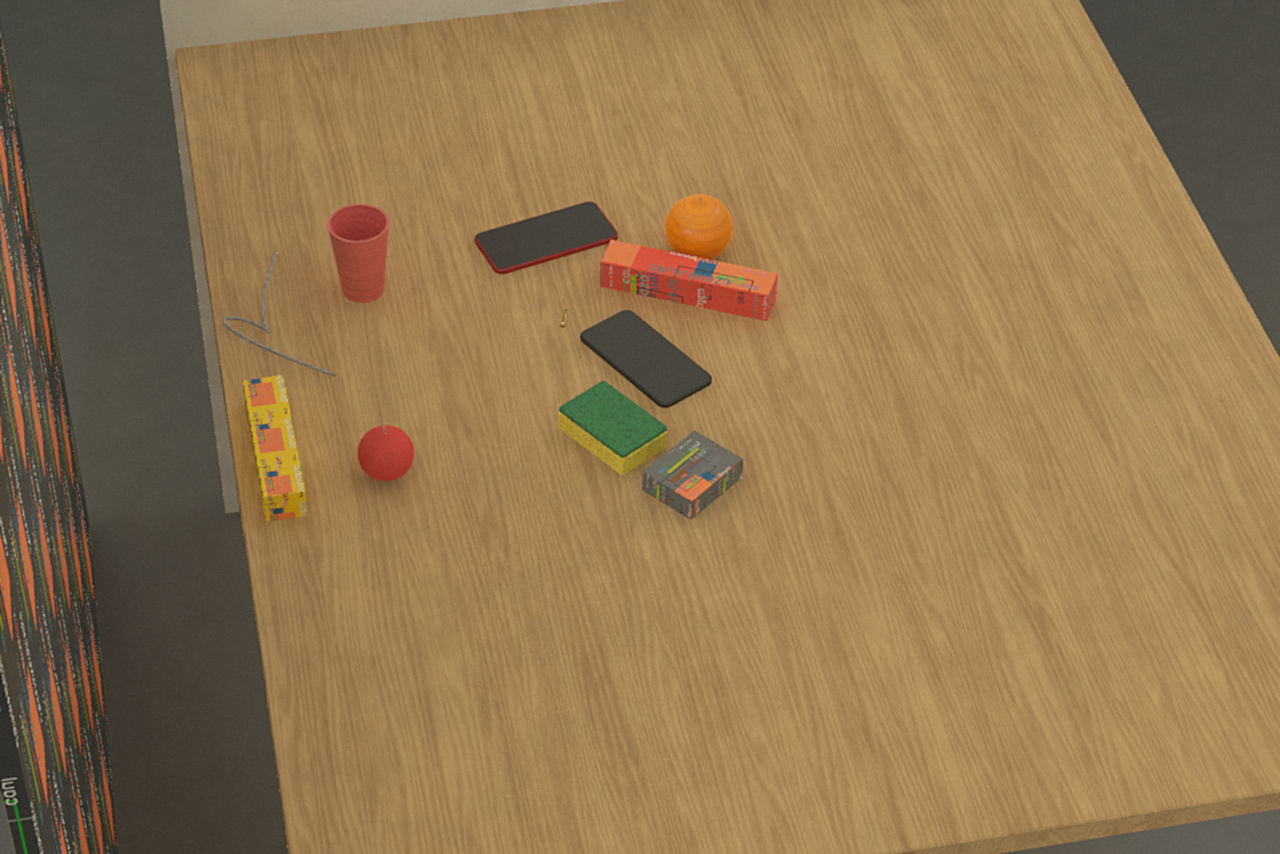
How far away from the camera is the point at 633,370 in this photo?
10.041ft

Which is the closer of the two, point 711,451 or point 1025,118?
point 711,451

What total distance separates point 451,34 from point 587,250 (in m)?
0.466

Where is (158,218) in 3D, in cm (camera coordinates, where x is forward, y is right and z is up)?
(457.2, -79.5, 34.4)

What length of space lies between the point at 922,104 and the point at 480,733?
114.4 centimetres

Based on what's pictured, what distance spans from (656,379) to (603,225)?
275 millimetres

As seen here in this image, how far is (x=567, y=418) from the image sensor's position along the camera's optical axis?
297.9cm

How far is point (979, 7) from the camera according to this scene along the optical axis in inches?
141.51

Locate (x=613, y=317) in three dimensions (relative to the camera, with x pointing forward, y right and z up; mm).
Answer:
(3125, -30, 124)

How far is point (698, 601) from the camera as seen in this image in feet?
9.244

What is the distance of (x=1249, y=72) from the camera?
193.15 inches

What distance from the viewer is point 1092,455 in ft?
9.782

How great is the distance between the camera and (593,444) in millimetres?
2962

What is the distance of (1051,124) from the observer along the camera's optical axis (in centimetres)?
341.2

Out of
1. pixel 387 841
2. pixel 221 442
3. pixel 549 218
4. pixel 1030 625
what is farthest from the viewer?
pixel 221 442

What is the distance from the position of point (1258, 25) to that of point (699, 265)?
2208 millimetres

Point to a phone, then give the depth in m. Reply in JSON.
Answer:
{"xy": [646, 358], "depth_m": 3.075}

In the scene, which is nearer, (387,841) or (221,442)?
(387,841)
